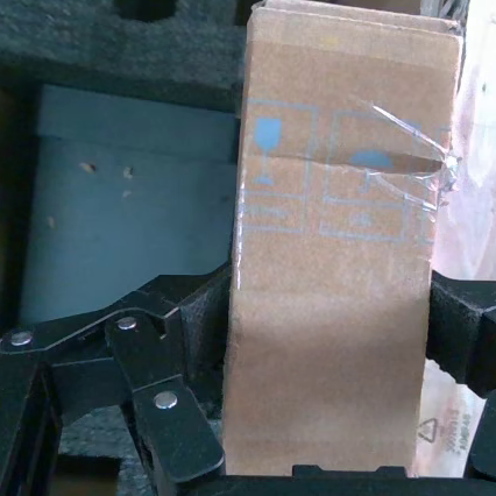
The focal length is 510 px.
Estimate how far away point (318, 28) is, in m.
0.12
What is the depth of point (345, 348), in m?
0.13
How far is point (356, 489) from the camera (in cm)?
7.1
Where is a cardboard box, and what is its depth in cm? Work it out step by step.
Position in the image: (351, 68)
Edge pixels: (235, 234), (431, 247)
Apparent span = sqrt((431 - 235)^2 + (247 - 234)^2) = 196 px
Physical span: about 4.9 cm
Depth = focal length * physical span / apparent span = 510 * 4.9 / 196 = 12.8 cm
